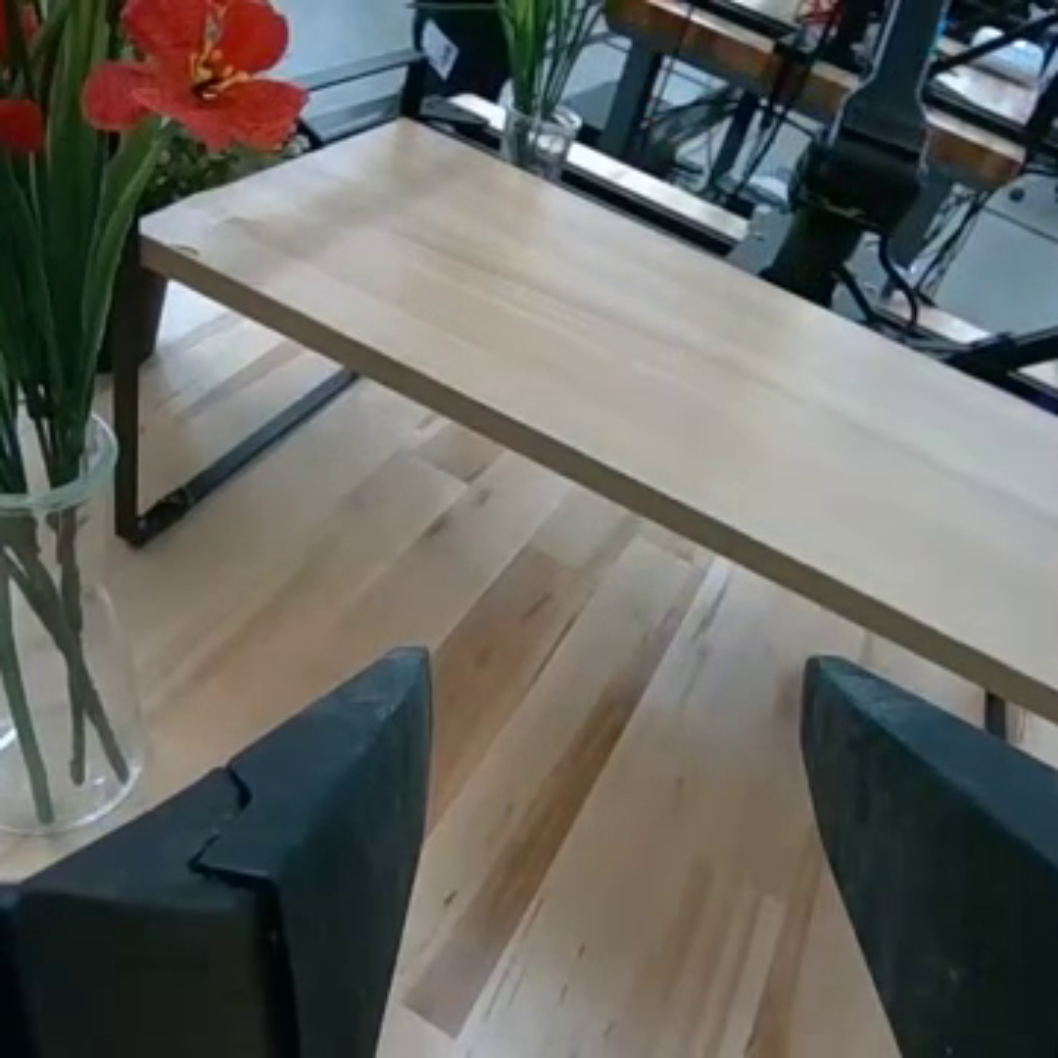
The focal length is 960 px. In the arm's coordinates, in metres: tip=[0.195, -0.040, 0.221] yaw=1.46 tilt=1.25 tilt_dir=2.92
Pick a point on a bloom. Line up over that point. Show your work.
Bloom: pixel (248, 101)
Spot straight below the gripper: below the picture
Offset right in the picture ≈ -0.071 m
Offset up in the picture ≈ 0.106 m
Picture right, in the arm's axes = (cos(yaw), sin(yaw)) = (cos(1.46), sin(1.46)) = (0.111, 0.994)
Picture up, in the arm's axes = (-sin(yaw), cos(yaw)) = (-0.994, 0.111)
Move = offset right * picture right + offset up * picture up = -0.071 * (0.111, 0.994) + 0.106 * (-0.994, 0.111) = (-0.113, -0.059) m
Target = tip + move = (0.195, -0.040) + (-0.113, -0.059) = (0.082, -0.099) m
Length of the move = sqrt((-0.113)^2 + (-0.059)^2) = 0.127 m
Lined up before moving (within 0.02 m)? 0.127 >= 0.02, so no
